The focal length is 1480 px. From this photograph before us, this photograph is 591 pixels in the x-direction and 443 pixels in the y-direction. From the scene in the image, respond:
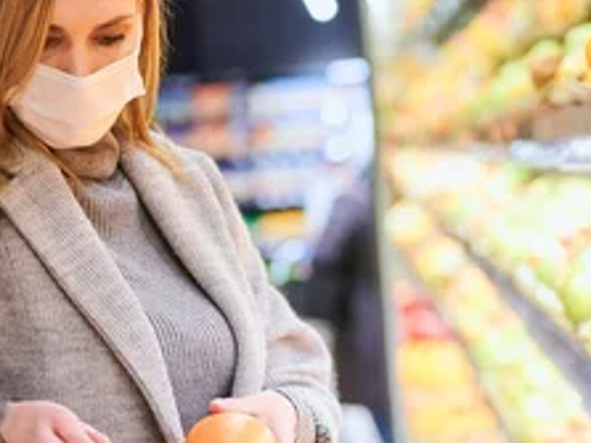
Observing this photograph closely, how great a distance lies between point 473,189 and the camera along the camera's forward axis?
522 cm

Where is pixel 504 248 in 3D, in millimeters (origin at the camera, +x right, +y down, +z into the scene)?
(551, 69, 3887)

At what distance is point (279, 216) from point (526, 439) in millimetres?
10583

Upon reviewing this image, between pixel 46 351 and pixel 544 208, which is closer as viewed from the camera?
pixel 46 351

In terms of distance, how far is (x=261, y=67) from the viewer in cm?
1462

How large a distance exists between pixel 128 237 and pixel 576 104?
4.00 ft

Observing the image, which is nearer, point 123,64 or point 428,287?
point 123,64

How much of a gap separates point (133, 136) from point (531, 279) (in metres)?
1.41

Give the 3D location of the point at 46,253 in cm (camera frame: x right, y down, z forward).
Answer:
(-32, 4, 194)

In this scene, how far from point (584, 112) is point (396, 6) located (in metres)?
5.38

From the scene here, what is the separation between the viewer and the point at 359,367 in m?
7.16

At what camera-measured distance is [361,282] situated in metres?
6.85

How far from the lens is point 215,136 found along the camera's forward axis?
1412 centimetres

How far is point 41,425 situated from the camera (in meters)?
1.69

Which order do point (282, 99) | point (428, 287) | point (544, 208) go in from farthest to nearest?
point (282, 99)
point (428, 287)
point (544, 208)

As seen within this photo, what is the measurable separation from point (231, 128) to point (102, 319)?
484 inches

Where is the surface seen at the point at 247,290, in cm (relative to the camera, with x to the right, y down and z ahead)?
(-7, 10, 219)

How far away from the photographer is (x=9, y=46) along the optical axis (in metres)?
1.91

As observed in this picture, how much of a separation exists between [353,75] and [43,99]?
12.8m

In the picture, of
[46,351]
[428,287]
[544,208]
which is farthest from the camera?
[428,287]

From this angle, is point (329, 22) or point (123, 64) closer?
point (123, 64)

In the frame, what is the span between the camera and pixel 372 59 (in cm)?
604

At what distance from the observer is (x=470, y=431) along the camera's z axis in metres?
5.83
